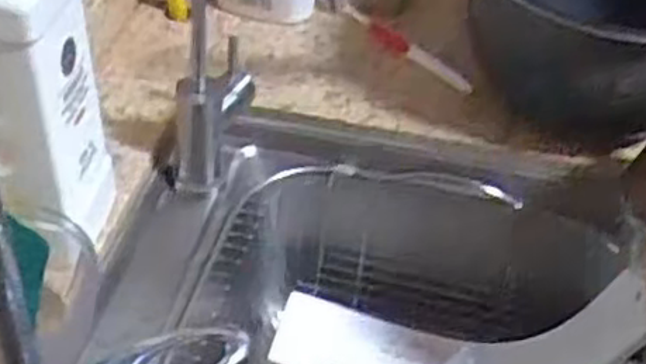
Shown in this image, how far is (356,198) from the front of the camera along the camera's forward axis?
79.7cm

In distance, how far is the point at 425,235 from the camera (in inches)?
31.53

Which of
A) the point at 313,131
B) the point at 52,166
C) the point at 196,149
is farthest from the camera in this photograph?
the point at 313,131

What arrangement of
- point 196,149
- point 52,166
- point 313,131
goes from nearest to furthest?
point 52,166
point 196,149
point 313,131

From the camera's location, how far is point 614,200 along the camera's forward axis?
0.77 metres

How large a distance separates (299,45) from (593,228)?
305 mm

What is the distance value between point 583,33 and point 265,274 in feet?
1.10

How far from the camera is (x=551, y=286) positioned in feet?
2.57

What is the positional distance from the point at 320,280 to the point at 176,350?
334mm

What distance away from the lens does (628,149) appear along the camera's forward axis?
2.523 ft

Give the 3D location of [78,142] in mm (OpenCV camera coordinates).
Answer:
(-154, -24, 596)

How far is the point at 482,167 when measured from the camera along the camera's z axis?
779 millimetres

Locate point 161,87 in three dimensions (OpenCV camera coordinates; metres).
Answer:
(-0.137, -0.079, 0.802)

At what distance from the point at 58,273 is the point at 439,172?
0.32m

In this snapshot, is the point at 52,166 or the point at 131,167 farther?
the point at 131,167

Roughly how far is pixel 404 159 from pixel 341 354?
171 millimetres

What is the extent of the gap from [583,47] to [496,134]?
4.61 inches

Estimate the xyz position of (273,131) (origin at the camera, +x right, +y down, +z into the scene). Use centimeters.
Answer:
(-4.1, -4.1, 78.2)

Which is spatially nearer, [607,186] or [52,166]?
[52,166]

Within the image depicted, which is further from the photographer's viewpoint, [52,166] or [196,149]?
[196,149]

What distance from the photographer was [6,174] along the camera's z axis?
57.6 centimetres

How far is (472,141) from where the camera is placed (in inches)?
30.46

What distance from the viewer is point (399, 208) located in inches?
31.34
